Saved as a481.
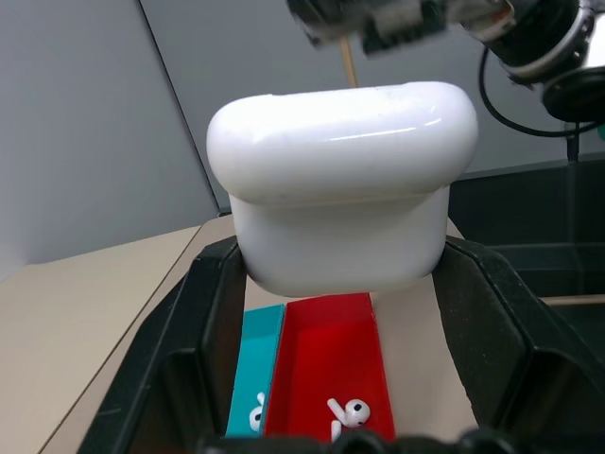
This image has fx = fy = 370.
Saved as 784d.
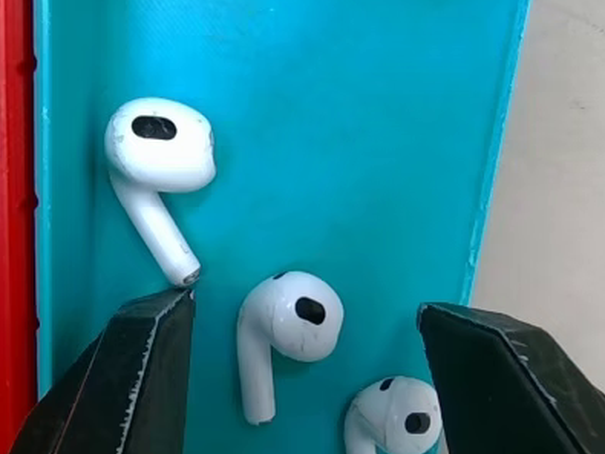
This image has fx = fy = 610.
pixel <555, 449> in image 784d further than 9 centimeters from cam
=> no
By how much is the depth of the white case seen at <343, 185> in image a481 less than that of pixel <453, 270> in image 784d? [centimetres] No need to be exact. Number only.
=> 4
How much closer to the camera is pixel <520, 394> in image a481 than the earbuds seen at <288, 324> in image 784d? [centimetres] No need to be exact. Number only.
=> 4
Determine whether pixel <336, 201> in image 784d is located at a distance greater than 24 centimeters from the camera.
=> no
